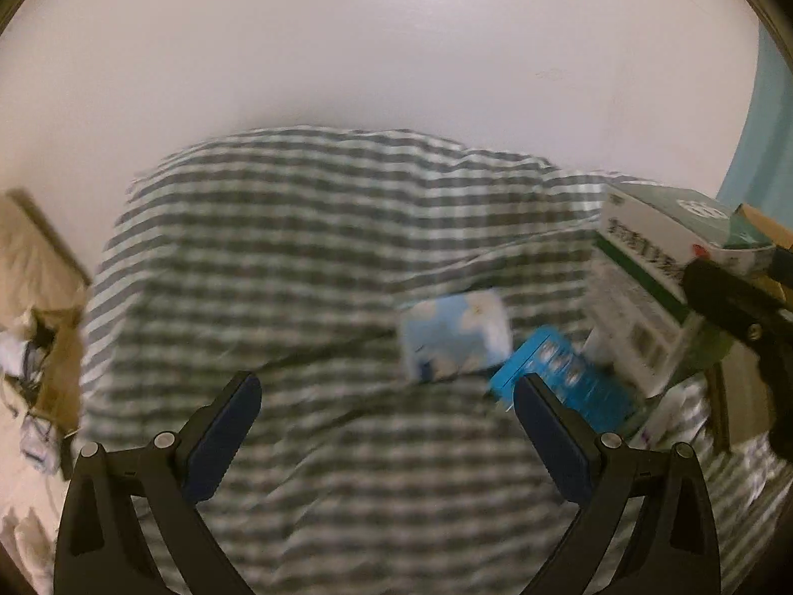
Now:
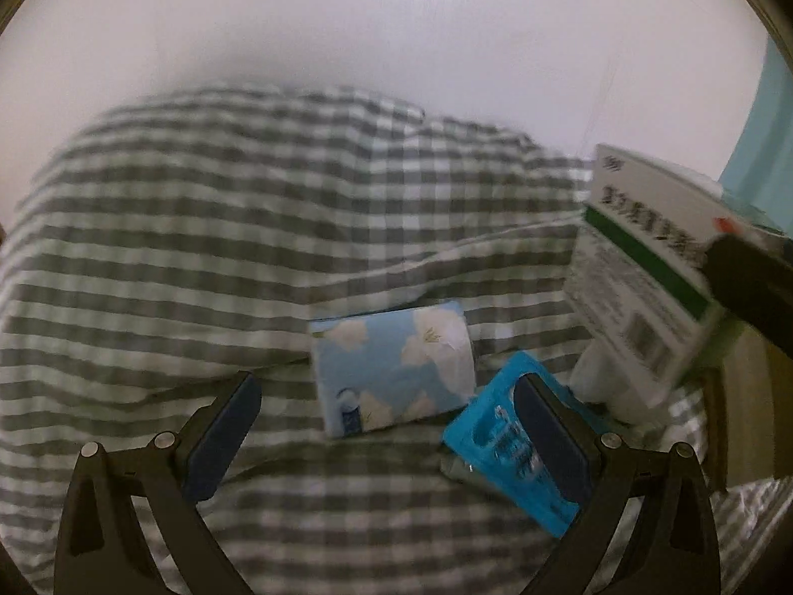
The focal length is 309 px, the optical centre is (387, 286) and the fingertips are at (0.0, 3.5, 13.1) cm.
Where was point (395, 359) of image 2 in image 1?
[454, 328]
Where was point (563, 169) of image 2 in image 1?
[575, 185]
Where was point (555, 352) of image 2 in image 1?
[571, 327]
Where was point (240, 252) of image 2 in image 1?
[339, 257]
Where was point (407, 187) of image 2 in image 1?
[455, 207]
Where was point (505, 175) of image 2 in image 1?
[528, 195]
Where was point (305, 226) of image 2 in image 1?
[385, 238]
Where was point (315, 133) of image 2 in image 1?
[385, 168]
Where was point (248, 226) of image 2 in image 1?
[343, 238]
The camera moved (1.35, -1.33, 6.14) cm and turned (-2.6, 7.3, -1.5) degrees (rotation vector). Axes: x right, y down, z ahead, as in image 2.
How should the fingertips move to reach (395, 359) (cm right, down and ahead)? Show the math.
Match in image 1: (454, 328)
Lens distortion: small
With the camera's turn undone = (454, 328) rotated by (2.6, -7.3, 1.5) degrees = (413, 314)
Shift in y = 314 − 359 = -45 px
Pixels from centre = 314 − 286 = 28 px
Depth = (focal length × move down − pixels from centre × move ahead) / shift = (309 × (-1.33) − 28 × 6.14) / (-45) = (-410.97 − 171.92) / (-45) = -582.89 / (-45) = 13.0 cm
Right of the camera = (x − centre x) × depth / focal length = (395 − 387) × 13.0 / 309 = 0.3 cm
Down from the camera = (y − centre y) × depth / focal length = (359 − 286) × 13.0 / 309 = 3.1 cm
From the fingertips = (right, down, depth) − fingertips = (0.3, 3.1, 13.0) − (0.0, 3.5, 13.1) = (0.3, -0.4, -0.1) cm
Would the fingertips close on that exact spot? yes
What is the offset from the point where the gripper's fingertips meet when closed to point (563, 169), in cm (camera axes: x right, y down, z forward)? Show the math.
Match in image 1: (575, 185)
Lens distortion: too large to triangulate
Depth by eye ≈ 19.7 cm
Right of the camera ≈ 13.4 cm
Down from the camera ≈ -8.9 cm
From the fingertips = (right, down, depth) − fingertips = (13.4, -8.9, 19.7) − (0.0, 3.5, 13.1) = (13.4, -12.4, 6.6) cm
Would the fingertips close on that exact spot? no
